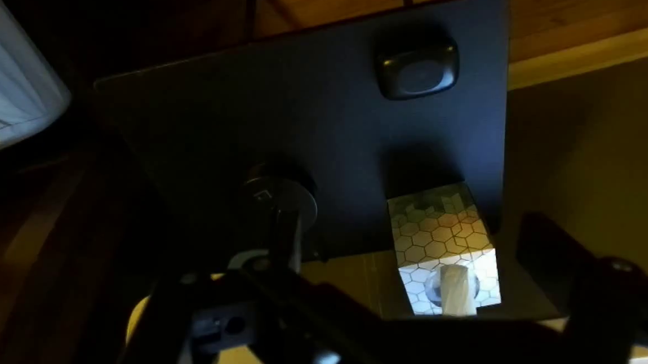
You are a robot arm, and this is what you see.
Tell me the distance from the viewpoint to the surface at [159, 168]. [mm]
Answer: 560
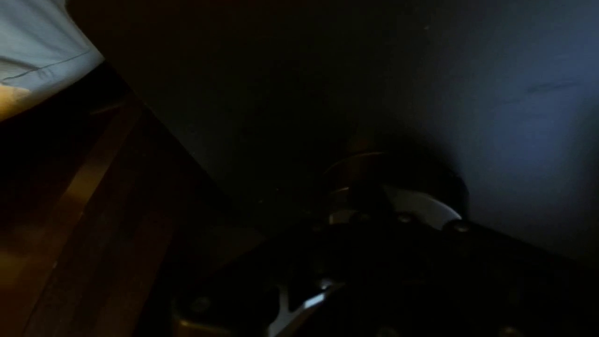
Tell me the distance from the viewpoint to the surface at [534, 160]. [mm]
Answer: 218
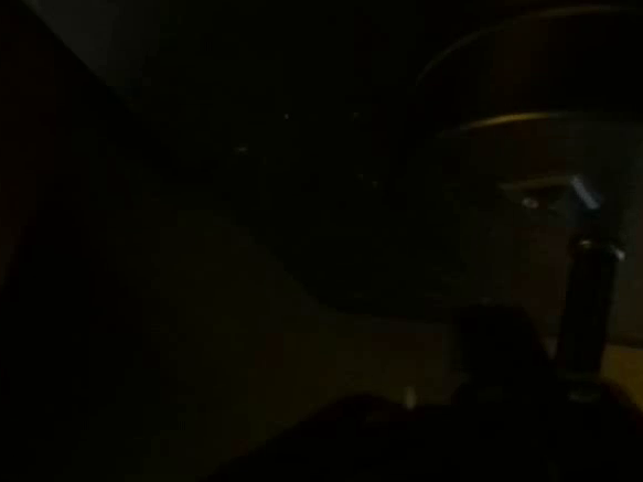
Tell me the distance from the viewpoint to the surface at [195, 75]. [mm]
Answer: 260
